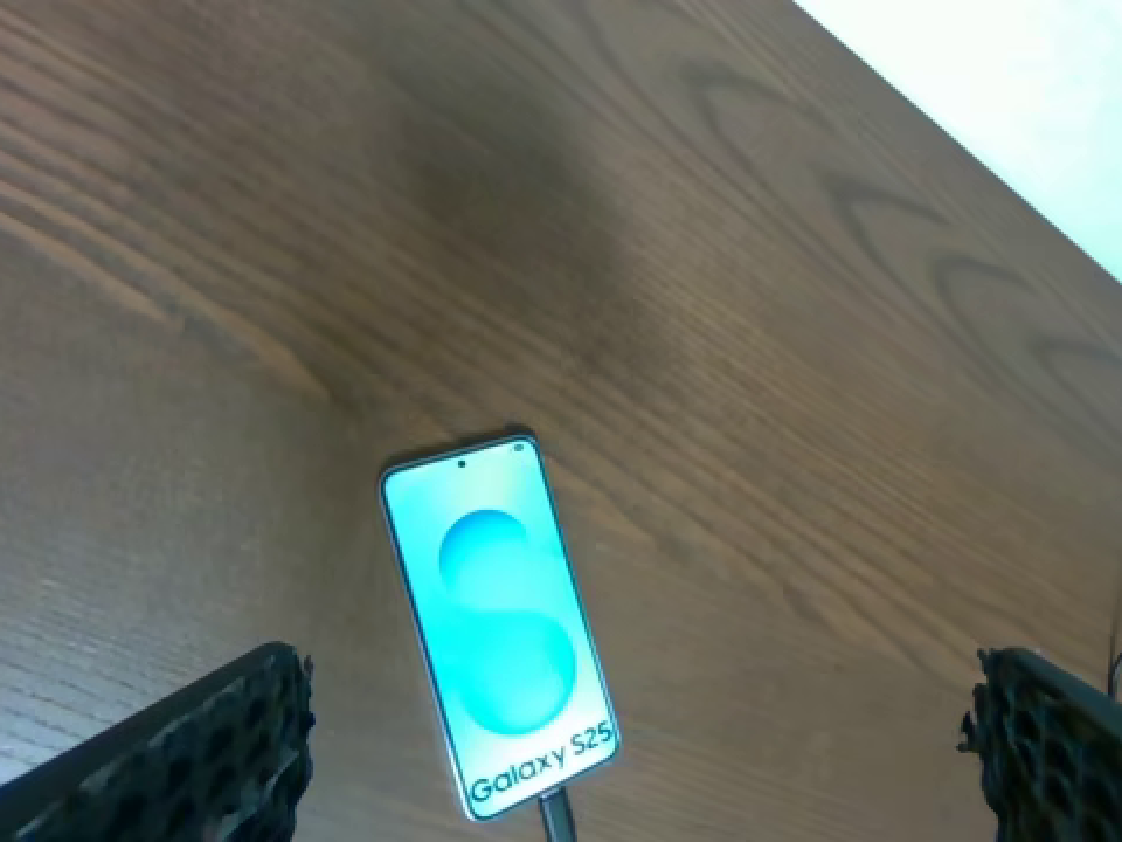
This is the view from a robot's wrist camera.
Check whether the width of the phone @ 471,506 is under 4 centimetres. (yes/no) no
